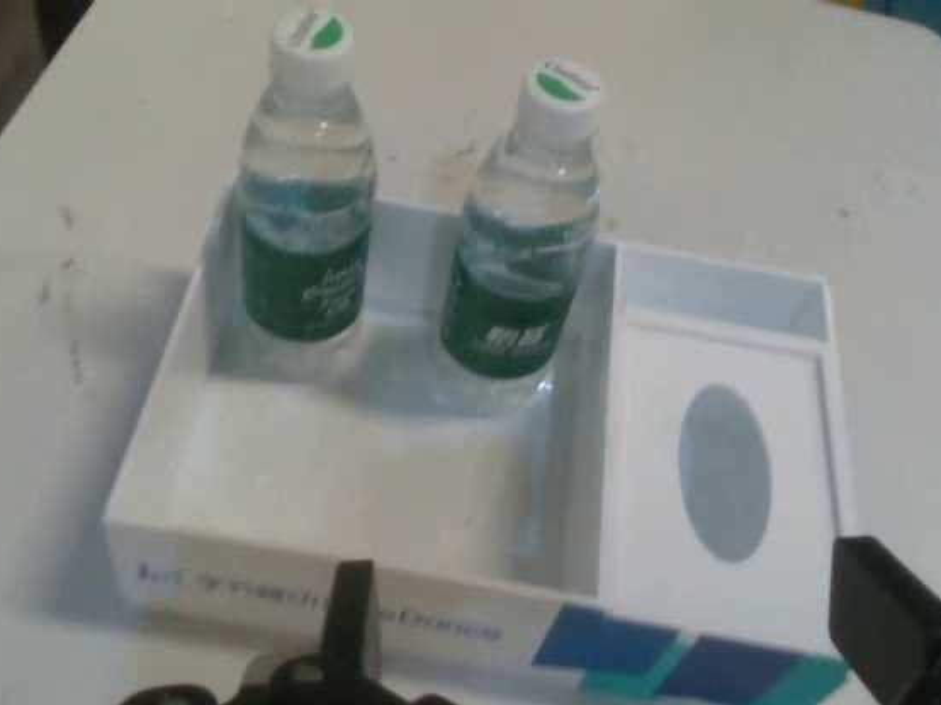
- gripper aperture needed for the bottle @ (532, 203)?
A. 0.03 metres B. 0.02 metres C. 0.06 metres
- C.
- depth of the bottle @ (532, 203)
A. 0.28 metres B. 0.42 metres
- B.
